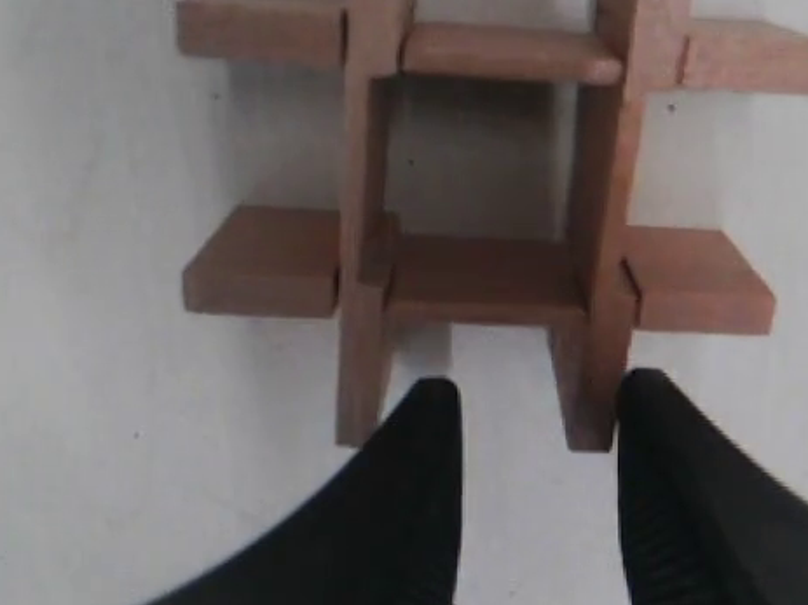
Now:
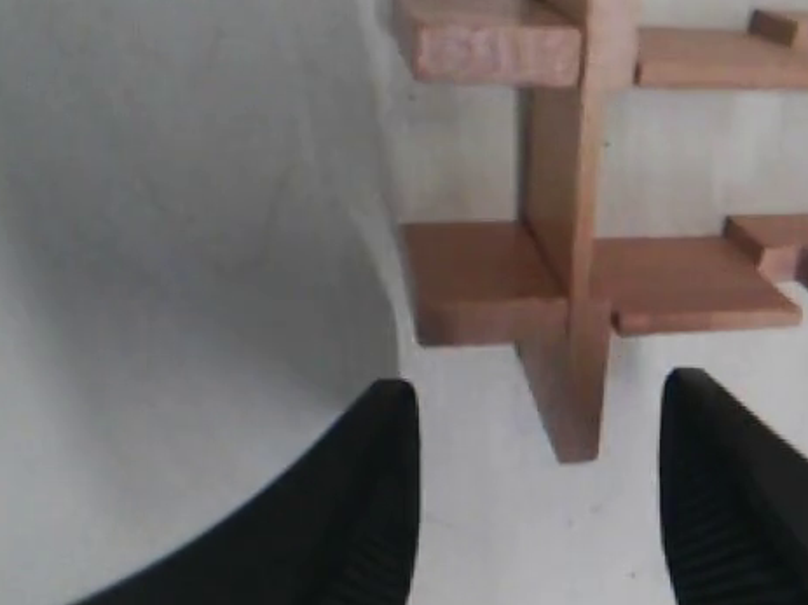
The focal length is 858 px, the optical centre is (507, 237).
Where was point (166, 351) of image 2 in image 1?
out of view
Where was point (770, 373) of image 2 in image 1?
hidden
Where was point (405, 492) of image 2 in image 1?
on the gripper
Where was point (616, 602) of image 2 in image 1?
out of view
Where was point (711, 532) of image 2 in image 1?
on the gripper
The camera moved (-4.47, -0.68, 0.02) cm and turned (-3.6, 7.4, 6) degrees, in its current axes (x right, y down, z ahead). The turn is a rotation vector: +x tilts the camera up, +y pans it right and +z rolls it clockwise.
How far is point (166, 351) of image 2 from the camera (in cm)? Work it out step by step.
Match in image 1: out of view, so can't triangulate
Estimated depth ≈ 12.1 cm
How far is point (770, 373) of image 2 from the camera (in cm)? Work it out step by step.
Match in image 1: hidden, so can't triangulate
Estimated depth ≈ 14.8 cm
